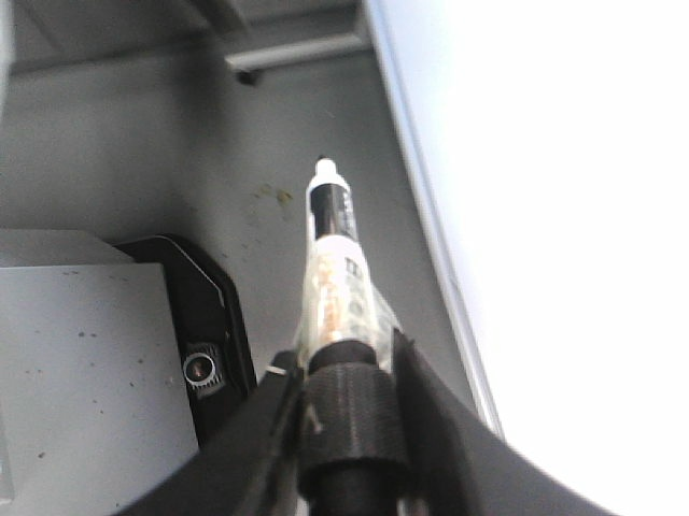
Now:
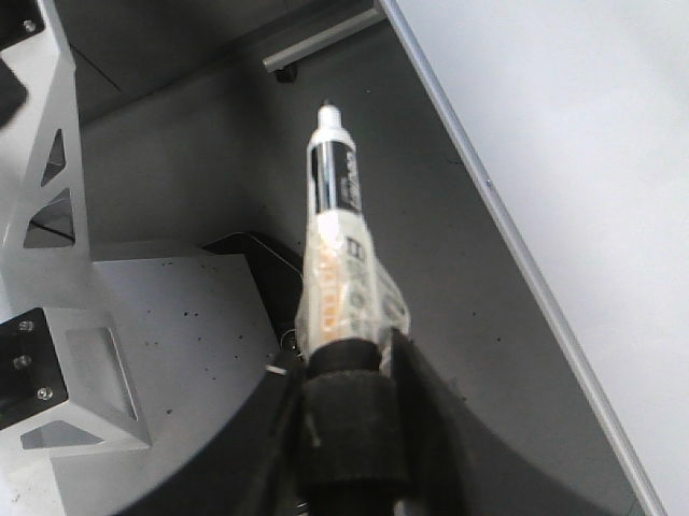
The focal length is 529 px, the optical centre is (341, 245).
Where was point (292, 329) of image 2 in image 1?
[201, 351]
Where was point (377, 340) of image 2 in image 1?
moved
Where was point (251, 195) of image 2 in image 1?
[184, 195]
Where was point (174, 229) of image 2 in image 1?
[90, 214]
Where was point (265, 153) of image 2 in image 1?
[208, 153]
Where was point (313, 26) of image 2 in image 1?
[287, 34]
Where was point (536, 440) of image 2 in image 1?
hidden
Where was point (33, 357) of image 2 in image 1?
out of view
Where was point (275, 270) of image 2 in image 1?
[194, 286]
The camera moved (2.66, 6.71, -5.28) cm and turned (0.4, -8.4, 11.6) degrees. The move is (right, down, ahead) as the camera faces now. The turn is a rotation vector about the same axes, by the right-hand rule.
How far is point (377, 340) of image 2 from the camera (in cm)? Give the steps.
In image 1: it moved, so can't triangulate
Estimated depth ≈ 11.4 cm
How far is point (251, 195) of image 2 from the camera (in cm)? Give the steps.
In image 1: (184, 195)
Lens distortion: small
Corrected for the turn = (184, 195) rotated by (-0.4, 8.4, -11.6) degrees = (259, 224)
Parallax in y = 224 - 195 = 29 px
Pixels from centre = 224 - 245 = -21 px
Depth = (focal length × move down - pixels from centre × move ahead) / parallax = (529 × 6.71 - (-21) × (-5.28)) / 29 = (3549.59 - 110.88) / 29 = 3438.71 / 29 = 118.6 cm
